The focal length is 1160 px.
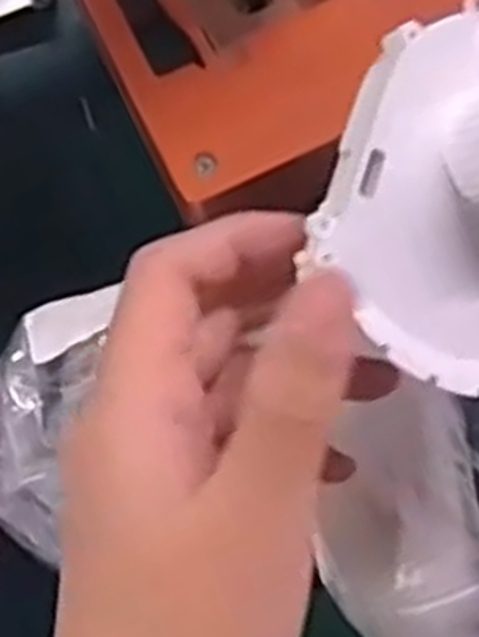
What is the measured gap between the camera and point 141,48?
14.03 inches

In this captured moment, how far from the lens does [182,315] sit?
25.8 centimetres

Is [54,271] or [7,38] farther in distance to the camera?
[7,38]

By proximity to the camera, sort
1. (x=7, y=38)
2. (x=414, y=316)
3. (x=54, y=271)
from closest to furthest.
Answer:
(x=414, y=316)
(x=54, y=271)
(x=7, y=38)

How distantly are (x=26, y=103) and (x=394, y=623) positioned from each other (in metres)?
0.225

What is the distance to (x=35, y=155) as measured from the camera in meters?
0.419

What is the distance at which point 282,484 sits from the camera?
0.236 m

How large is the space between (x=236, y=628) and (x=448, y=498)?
0.125 metres

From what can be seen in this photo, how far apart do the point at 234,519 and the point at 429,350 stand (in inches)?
2.34

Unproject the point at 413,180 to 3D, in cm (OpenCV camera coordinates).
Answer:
(3.9, -3.1, 25.9)

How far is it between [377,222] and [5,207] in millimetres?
194

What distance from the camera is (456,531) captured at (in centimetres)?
34.5

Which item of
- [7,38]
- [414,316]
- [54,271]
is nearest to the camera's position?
[414,316]

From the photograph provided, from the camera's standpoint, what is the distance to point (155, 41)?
1.186 ft

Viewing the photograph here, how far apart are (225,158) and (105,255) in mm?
75

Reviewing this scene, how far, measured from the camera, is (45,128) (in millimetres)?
422

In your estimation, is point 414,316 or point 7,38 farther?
point 7,38

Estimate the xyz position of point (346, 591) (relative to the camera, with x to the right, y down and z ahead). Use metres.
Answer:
(0.031, 0.077, 0.337)

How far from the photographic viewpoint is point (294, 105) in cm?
34.0

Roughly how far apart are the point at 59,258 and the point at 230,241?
0.142 meters

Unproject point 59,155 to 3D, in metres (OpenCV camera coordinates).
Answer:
(-0.065, -0.059, 0.417)

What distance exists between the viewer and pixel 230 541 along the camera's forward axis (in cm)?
23.6
